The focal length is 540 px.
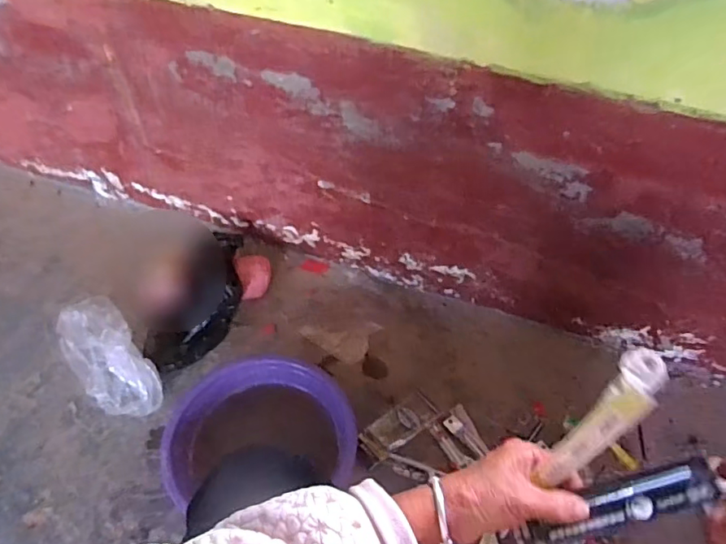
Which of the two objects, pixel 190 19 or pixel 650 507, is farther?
pixel 190 19

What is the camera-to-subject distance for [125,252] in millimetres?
1260

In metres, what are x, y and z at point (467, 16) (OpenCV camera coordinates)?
(0.128, -0.308, 0.691)

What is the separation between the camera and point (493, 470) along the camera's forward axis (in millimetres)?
389

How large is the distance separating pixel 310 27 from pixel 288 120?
0.17 metres

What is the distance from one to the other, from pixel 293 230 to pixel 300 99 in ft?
1.01

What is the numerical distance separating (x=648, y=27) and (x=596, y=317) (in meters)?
0.55

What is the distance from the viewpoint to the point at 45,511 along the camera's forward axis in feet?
2.72

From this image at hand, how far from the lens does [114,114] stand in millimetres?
1054

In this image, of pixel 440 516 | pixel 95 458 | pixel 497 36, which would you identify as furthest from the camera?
pixel 95 458

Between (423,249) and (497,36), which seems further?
(423,249)

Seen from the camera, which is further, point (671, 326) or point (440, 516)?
point (671, 326)

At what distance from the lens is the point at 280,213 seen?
3.614 feet

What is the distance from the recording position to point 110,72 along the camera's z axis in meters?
0.98

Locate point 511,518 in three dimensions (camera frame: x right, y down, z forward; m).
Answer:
(0.105, 0.176, 0.365)

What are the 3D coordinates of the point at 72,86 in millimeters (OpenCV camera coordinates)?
(-545, -342, 1047)

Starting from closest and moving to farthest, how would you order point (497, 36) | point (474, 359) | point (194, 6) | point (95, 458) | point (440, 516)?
point (440, 516) → point (497, 36) → point (194, 6) → point (95, 458) → point (474, 359)

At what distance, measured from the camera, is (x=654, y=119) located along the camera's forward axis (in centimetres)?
68.6

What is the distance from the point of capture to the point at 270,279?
3.635ft

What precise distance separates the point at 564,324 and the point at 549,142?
420mm

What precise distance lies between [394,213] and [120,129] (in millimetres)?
570

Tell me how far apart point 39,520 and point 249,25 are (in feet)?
2.71

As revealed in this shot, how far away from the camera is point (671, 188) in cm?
77.1
